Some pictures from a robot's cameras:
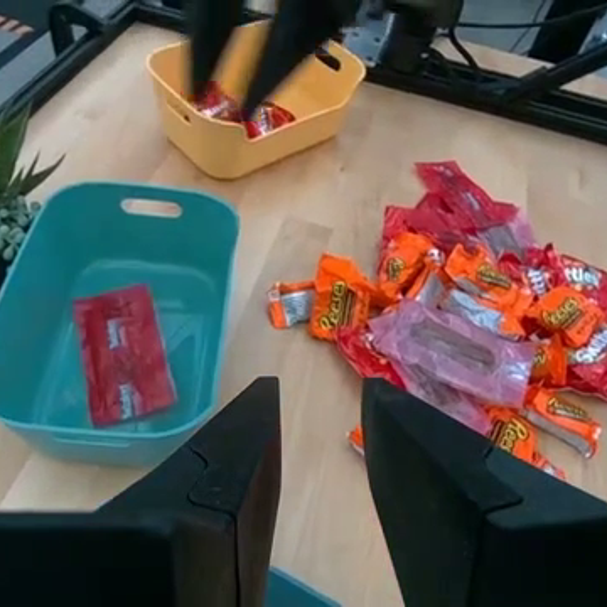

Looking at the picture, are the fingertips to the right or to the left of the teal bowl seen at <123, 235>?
right

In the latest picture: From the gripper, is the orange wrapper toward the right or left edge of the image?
right

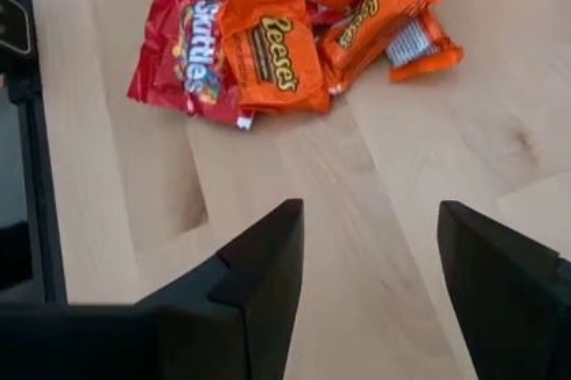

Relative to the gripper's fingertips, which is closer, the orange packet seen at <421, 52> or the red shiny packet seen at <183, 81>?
the orange packet

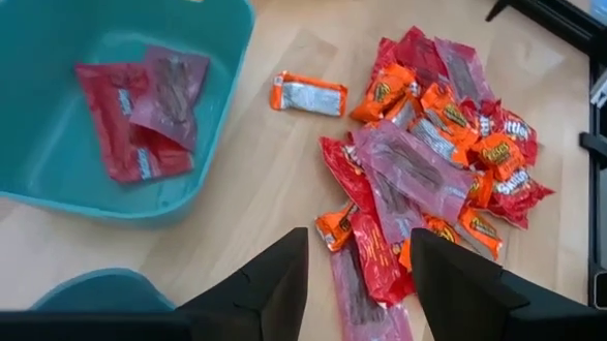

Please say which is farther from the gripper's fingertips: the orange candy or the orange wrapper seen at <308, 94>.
the orange candy

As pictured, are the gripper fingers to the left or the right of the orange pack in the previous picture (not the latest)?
right

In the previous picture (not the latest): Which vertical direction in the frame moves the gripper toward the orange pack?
up

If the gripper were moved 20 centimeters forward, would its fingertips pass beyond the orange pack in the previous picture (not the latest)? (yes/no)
yes

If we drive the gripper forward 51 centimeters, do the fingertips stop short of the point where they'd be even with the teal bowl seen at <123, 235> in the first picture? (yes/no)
no

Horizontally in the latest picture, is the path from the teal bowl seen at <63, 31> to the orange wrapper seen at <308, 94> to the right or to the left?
right

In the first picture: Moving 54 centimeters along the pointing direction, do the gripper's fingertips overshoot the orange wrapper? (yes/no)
yes

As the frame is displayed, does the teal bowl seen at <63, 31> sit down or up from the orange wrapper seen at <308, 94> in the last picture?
up

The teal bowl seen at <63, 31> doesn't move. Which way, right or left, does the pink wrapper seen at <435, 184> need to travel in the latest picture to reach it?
left

